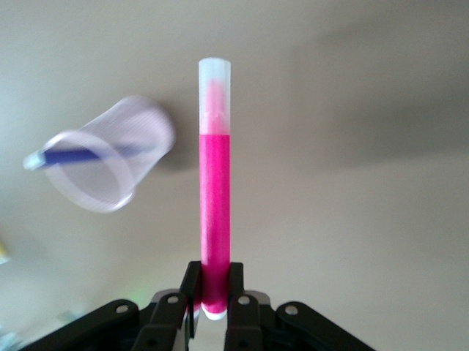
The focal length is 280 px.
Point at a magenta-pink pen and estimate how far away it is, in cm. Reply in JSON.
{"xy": [214, 69], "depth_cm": 13.7}
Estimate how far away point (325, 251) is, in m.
0.384
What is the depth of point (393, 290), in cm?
39.4
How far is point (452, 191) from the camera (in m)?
0.286
